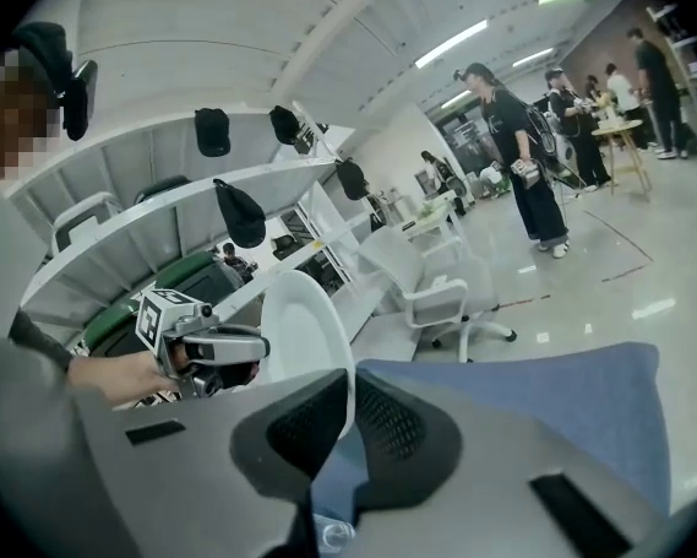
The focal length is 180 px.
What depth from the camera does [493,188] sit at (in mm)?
3081

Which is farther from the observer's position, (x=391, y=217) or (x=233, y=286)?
(x=391, y=217)

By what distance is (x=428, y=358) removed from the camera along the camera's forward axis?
44.35 inches

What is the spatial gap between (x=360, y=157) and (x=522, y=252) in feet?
14.191

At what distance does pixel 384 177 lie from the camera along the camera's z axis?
432.1 cm

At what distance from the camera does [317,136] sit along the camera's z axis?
1.072m

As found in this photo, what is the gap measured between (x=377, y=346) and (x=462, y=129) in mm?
5306

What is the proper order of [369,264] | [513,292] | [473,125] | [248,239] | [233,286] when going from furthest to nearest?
[473,125]
[369,264]
[513,292]
[233,286]
[248,239]

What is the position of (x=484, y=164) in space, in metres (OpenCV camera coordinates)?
(3.393, -2.886, 3.532)

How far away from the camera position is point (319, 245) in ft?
2.676

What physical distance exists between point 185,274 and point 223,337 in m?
0.595

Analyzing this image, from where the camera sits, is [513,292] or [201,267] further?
[513,292]

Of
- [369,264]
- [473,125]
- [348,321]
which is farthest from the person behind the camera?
[473,125]

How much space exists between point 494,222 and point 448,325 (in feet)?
7.179

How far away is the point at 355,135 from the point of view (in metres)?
3.591

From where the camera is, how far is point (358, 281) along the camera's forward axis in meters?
1.469

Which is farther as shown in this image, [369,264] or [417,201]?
[417,201]

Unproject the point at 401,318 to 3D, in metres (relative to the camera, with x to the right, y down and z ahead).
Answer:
(0.437, 0.327, 1.475)

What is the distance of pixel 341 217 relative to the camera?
163.6cm

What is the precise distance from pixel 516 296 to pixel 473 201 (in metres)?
3.839

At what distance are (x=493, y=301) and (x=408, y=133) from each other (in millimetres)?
4609

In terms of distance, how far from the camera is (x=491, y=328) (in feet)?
2.916

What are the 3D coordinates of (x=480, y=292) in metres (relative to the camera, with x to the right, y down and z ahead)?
(0.616, 0.063, 0.743)
